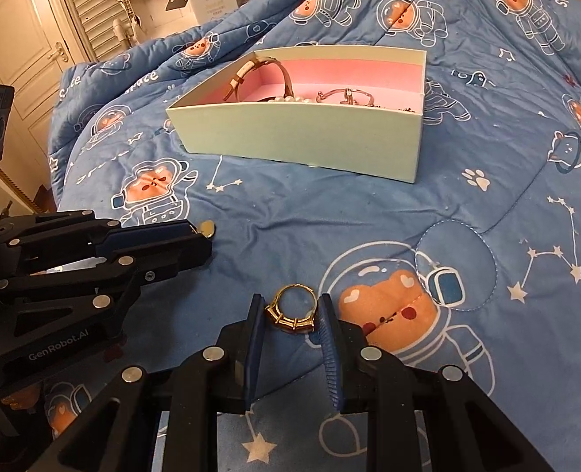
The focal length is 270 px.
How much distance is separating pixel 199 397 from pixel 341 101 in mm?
254

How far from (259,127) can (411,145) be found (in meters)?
0.10

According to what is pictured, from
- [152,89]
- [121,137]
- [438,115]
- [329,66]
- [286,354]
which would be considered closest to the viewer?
[286,354]

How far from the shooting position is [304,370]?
10.5 cm

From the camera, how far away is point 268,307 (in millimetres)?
123

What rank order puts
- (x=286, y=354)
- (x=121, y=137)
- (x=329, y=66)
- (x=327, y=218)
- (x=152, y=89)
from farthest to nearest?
(x=152, y=89), (x=121, y=137), (x=329, y=66), (x=327, y=218), (x=286, y=354)

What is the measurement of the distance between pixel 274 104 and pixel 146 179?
130 mm

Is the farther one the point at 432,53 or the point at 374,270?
the point at 432,53

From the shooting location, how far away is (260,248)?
0.15m

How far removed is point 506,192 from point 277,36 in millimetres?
398

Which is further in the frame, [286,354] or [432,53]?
[432,53]

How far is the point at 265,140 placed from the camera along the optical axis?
0.595ft

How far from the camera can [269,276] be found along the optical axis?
0.14 metres

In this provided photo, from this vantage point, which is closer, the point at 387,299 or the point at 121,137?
the point at 387,299

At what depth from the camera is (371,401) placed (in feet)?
0.21

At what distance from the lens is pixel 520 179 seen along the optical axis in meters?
0.14

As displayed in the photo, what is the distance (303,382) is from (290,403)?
1.1 centimetres

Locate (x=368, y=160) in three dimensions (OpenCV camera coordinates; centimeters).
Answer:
(4.8, -4.6, 15.8)

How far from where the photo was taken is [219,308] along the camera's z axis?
12.8cm

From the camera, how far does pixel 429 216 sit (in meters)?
0.14

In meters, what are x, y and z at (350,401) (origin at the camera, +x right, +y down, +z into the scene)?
(0.017, 0.047, 0.066)

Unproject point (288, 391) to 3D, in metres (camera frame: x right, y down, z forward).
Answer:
(-0.001, 0.065, 0.100)

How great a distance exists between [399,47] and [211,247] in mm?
359
